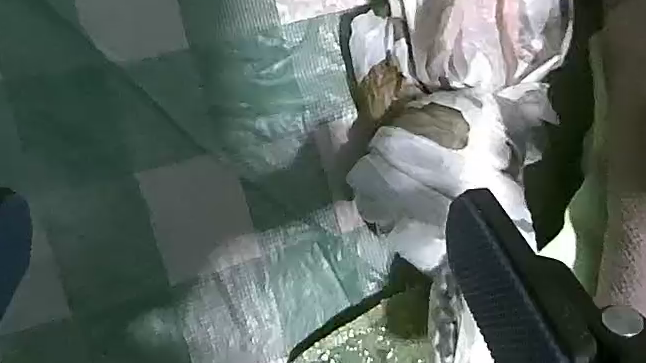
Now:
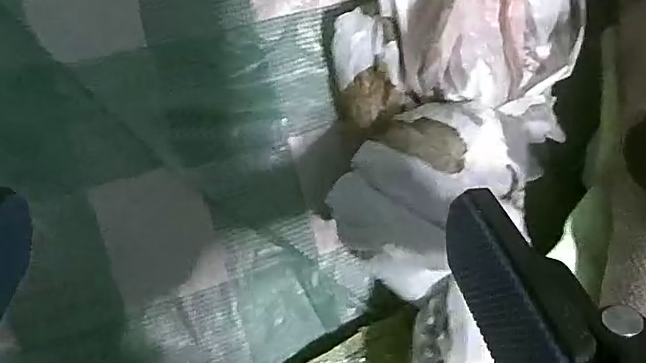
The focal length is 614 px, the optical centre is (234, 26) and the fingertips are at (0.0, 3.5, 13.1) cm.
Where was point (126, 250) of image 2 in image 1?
[170, 228]
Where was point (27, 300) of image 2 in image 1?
[78, 276]
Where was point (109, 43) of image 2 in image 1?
[155, 45]
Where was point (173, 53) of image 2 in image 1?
[211, 54]
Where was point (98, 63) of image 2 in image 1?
[145, 63]
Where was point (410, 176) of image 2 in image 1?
[420, 154]
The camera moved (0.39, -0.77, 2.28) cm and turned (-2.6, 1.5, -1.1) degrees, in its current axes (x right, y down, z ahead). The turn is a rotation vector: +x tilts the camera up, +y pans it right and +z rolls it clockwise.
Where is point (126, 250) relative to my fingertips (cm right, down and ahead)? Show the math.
Match in image 1: (170, 228)
Lens distortion: too large to triangulate
Depth: about 15.0 cm
Right of the camera: about -2.8 cm
Down from the camera: about 5.8 cm
Offset = (right, down, depth) - fingertips = (-2.8, 5.8, 15.0) - (0.0, 3.5, 13.1) = (-2.8, 2.3, 1.9) cm
Is that point where the fingertips would close? no
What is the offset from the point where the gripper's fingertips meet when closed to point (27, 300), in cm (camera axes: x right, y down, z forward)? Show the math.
Match in image 1: (78, 276)
Lens distortion: too large to triangulate
Depth: about 13.8 cm
Right of the camera: about -5.2 cm
Down from the camera: about 6.9 cm
Offset = (right, down, depth) - fingertips = (-5.2, 6.9, 13.8) - (0.0, 3.5, 13.1) = (-5.2, 3.4, 0.7) cm
Is that point where the fingertips would close? no
